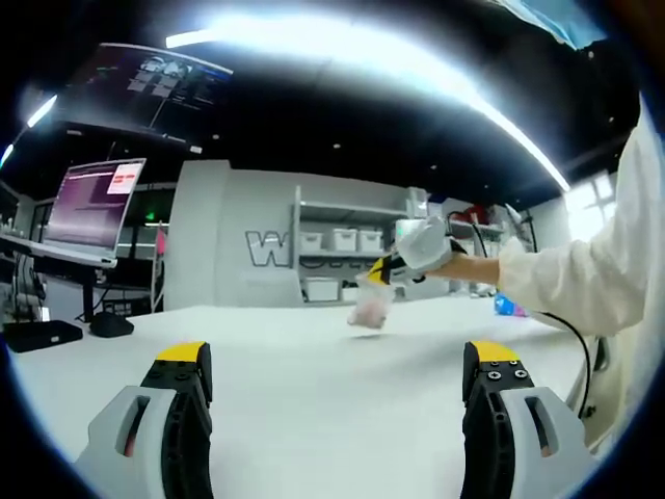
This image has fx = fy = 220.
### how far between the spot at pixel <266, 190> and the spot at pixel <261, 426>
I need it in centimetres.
That's roughly 338.6 centimetres.

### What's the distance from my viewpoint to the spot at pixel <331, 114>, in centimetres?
About 237.2 centimetres.

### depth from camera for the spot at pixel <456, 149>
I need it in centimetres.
Maybe 280.7 centimetres.

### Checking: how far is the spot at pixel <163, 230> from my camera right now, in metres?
Close to 2.435 metres.

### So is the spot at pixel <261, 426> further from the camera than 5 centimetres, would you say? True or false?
true

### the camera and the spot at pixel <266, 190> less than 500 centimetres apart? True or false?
true

